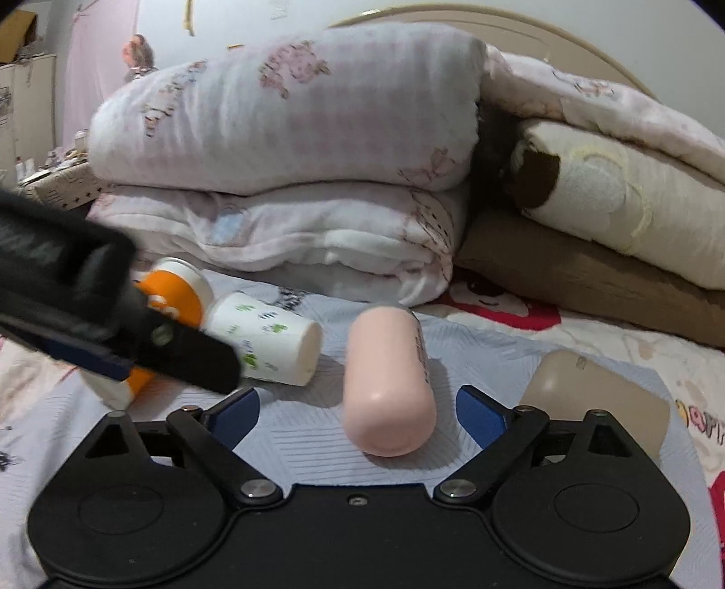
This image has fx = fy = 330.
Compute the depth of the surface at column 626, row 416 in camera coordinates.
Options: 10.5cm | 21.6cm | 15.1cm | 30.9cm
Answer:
15.1cm
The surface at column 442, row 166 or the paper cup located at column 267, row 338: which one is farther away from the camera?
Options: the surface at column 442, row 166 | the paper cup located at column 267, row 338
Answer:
the surface at column 442, row 166
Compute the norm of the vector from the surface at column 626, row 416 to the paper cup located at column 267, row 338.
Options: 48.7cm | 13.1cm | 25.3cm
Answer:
25.3cm
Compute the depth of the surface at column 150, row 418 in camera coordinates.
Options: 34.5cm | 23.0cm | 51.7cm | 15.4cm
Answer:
23.0cm
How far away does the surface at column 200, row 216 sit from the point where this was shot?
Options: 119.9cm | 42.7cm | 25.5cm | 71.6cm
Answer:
42.7cm
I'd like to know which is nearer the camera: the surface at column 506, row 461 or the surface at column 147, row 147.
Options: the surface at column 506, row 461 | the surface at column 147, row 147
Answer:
the surface at column 506, row 461
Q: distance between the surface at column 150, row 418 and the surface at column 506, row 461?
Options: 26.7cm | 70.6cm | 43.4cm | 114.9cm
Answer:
26.7cm
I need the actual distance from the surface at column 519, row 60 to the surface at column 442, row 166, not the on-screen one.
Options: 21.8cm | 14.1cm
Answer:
21.8cm
